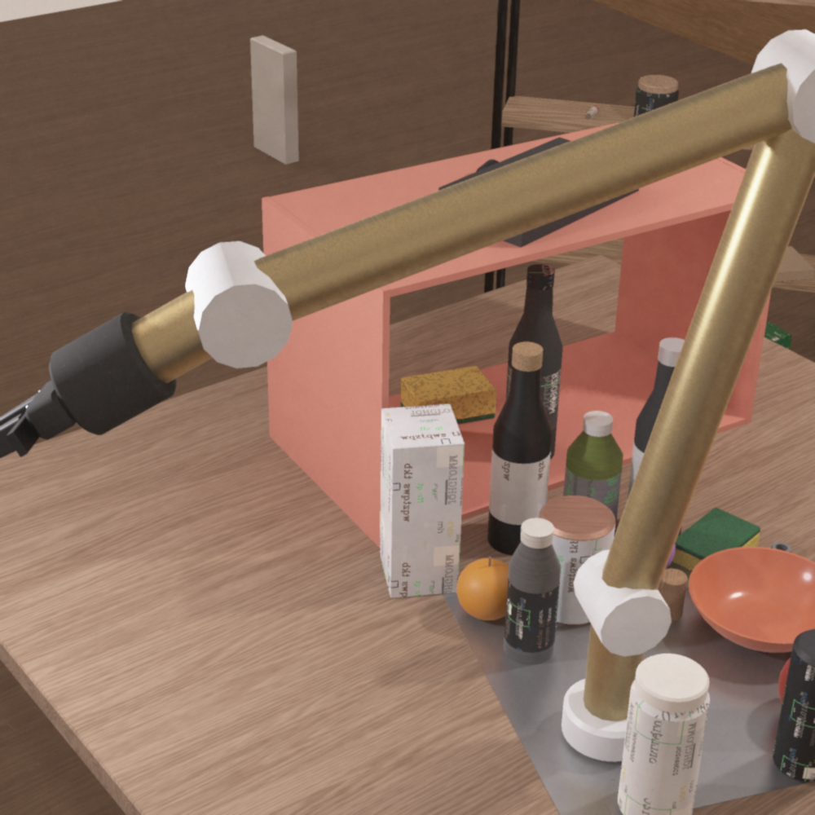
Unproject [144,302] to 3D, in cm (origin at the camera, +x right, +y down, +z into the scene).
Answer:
(-63.3, -25.2, 372.4)

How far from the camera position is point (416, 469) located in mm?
1483

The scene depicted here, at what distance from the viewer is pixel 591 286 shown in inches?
85.78

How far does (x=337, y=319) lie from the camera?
1.579m

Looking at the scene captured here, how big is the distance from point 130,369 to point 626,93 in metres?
4.266

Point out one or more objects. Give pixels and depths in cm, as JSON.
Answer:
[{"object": "sponge", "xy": [713, 537], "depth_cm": 161.5}, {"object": "jar", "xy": [663, 737], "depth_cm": 123.3}]

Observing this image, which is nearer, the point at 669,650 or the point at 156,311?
the point at 156,311

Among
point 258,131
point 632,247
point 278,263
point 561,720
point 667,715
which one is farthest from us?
point 258,131

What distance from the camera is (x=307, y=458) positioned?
5.705 feet

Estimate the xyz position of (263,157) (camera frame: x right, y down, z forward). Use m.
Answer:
(-0.422, -0.733, 4.540)

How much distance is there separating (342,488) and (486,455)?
0.634 feet

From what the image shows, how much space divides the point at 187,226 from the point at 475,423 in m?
2.416

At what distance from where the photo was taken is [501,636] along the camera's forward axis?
4.953ft

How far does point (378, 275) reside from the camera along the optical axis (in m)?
1.050

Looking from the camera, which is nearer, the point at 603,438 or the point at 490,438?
the point at 603,438

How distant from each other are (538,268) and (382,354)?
0.823 ft

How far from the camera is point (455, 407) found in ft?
5.974

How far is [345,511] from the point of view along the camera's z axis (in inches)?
66.32
